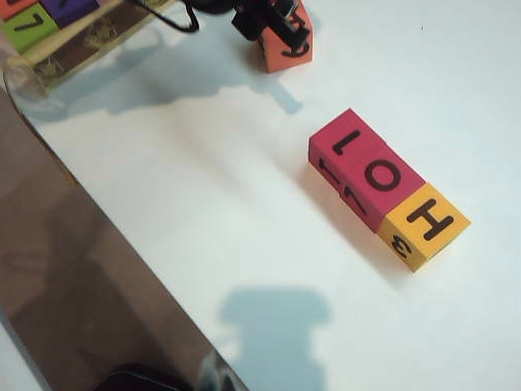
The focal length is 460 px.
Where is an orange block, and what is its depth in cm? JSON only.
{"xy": [280, 57], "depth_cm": 50.4}
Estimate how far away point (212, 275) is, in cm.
43.9
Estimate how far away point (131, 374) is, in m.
1.052
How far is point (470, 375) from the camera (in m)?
0.391
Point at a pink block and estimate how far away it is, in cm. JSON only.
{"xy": [339, 146], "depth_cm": 40.6}
